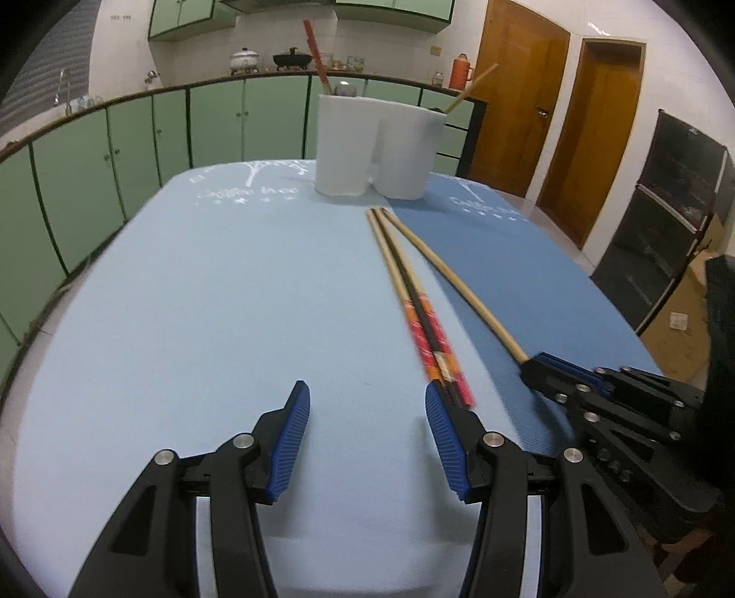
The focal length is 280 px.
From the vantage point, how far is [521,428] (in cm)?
13.4

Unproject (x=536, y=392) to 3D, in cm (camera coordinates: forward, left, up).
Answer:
(15.4, -11.0, -5.1)

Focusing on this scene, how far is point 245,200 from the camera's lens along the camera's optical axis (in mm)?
285

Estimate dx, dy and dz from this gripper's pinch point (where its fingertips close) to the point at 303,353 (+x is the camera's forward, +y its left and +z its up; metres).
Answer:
(0.024, 0.036, 0.012)

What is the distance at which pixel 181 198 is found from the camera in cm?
28.2

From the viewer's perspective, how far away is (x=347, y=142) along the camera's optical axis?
0.896 ft

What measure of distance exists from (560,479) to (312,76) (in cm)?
206.0

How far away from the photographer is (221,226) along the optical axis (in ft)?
0.79

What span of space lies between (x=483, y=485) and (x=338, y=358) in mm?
107

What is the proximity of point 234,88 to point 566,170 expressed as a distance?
2.93 metres

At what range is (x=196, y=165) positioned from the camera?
1.68 m

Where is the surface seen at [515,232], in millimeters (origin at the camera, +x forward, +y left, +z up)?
(333, -201, 108)

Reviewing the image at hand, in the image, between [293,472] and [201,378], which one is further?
[201,378]

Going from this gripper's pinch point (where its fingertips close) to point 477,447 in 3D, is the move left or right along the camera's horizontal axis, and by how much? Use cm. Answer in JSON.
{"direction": "right", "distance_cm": 3.4}

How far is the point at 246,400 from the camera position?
128mm

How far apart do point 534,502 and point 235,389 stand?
16.6cm

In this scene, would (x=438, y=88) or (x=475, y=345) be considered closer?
(x=475, y=345)

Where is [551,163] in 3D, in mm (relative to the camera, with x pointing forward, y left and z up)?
(1981, -1762, 1423)

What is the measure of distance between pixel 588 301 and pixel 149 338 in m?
0.41

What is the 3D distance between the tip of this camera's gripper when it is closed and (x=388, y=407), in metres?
0.02

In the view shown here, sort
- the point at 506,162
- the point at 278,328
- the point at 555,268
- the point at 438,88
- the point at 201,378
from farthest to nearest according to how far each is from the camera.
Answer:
the point at 506,162
the point at 438,88
the point at 555,268
the point at 278,328
the point at 201,378

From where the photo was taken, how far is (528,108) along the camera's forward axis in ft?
5.76

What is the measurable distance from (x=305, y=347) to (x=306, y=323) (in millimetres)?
19

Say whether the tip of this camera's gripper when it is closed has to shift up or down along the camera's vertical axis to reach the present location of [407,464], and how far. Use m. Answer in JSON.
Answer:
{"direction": "down", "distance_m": 0.036}

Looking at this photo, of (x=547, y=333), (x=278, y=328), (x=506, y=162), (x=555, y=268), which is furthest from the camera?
(x=506, y=162)

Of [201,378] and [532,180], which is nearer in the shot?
[201,378]

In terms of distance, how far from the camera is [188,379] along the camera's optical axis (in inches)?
5.05
